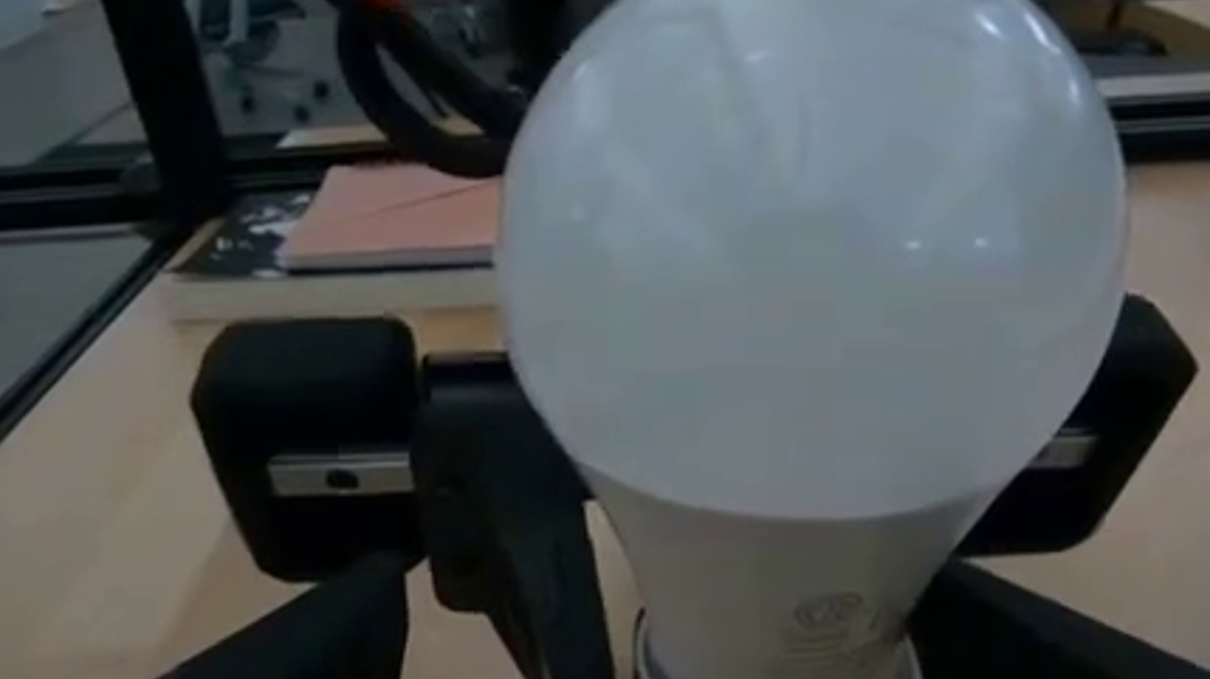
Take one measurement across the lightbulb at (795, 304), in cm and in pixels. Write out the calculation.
True size ≈ 5.0 cm
Edges: (526, 122), (1025, 461)
Size in the image = √((1025 − 526)² + (461 − 122)²) = 603 px
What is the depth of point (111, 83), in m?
3.59
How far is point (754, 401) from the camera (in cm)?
7.0
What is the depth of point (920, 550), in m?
0.08
